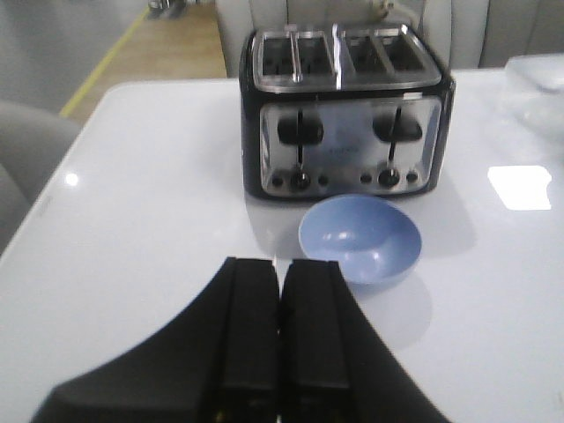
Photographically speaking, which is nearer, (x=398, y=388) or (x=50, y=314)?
(x=398, y=388)

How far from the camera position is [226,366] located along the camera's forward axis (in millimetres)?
75

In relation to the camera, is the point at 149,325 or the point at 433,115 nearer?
the point at 149,325

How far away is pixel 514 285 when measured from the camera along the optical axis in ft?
1.572

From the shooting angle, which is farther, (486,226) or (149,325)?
(486,226)

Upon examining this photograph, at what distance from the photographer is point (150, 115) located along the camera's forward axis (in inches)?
31.29

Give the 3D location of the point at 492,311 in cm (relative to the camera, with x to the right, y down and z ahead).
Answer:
(21.9, 12.5, 45.6)

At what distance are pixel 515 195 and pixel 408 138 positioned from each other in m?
0.205

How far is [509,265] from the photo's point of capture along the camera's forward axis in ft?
1.642

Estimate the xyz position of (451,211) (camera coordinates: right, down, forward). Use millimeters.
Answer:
(223, 26, 573)

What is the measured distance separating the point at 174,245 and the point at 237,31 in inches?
36.74

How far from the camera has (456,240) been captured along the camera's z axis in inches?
21.04

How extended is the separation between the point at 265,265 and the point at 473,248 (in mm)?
475

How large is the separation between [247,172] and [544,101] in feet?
1.645

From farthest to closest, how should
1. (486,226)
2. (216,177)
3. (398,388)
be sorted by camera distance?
(216,177), (486,226), (398,388)

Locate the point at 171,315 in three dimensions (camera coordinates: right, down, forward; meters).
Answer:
(-0.119, 0.132, 0.463)

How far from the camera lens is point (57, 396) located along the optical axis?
6.0 centimetres

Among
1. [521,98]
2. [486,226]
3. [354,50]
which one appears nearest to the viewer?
[486,226]

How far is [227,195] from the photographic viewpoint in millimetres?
613

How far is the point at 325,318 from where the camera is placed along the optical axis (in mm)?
89

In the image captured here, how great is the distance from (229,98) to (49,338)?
1.731ft

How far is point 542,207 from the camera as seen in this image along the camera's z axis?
0.572 m

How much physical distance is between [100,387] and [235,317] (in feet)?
0.101
